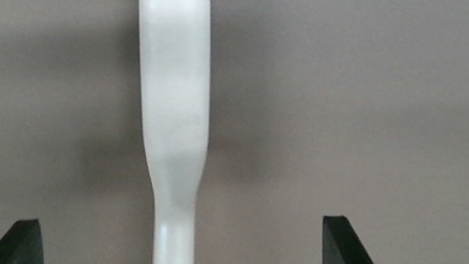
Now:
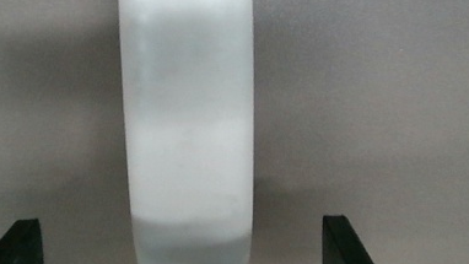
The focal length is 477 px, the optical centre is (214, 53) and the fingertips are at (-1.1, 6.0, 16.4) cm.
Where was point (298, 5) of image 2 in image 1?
[246, 11]
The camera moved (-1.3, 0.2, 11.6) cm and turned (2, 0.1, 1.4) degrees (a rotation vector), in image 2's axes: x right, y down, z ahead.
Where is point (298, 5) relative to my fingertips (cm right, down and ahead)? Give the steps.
Match in image 1: (246, 11)
Lens distortion: small
With the camera's turn undone = (246, 11) rotated by (-2, -0.1, -1.4) degrees = (244, 27)
Disparity in x = 244 − 298 = -54 px
Pixels from centre = 244 − 214 = 30 px
Depth = (focal length × move right − pixels from centre × move ahead) ÷ disparity = (477 × (-1.3) − 30 × 11.6) ÷ (-54) = (-620.1 − 348) ÷ (-54) = -968.1 ÷ (-54) = 17.9 cm
Right of the camera = (x − centre x) × depth ÷ focal length = (298 − 214) × 17.9 ÷ 477 = 3.2 cm
Down from the camera = (y − centre y) × depth ÷ focal length = (5 − 53) × 17.9 ÷ 477 = -1.8 cm
From the fingertips = (right, down, depth) − fingertips = (3.2, -1.8, 17.9) − (-1.1, 6.0, 16.4) = (4.3, -7.8, 1.5) cm
If I closed now, would that point be between the fingertips? no
